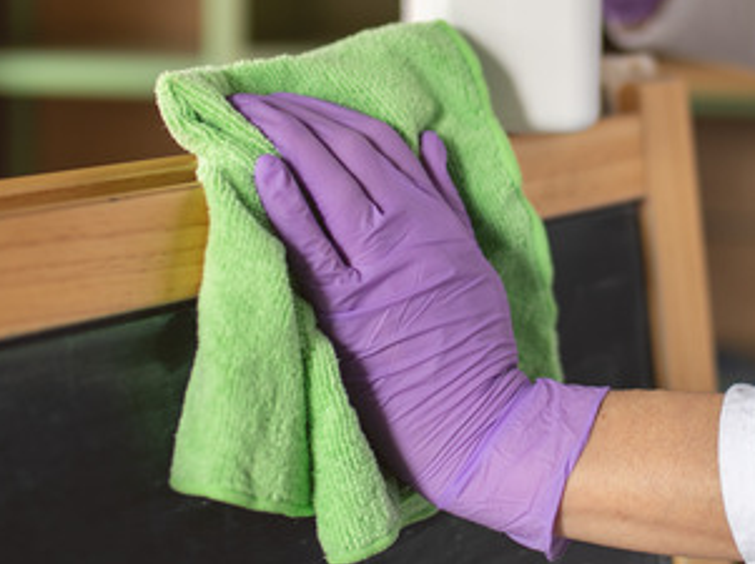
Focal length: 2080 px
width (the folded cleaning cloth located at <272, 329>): 5 inches
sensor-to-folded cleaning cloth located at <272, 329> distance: 27 inches
